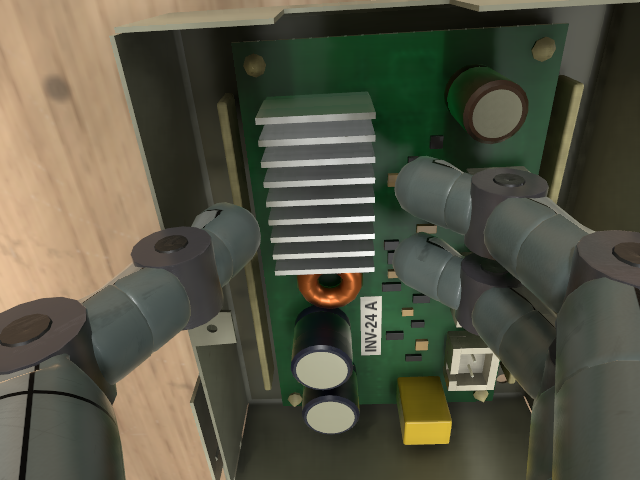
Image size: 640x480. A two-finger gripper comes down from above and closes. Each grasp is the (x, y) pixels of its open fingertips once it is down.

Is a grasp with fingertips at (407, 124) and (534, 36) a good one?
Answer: No

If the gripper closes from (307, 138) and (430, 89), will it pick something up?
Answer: No

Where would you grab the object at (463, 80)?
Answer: [[420, 95], [530, 97]]

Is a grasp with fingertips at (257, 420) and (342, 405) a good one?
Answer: No

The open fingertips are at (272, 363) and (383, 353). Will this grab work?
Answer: Yes

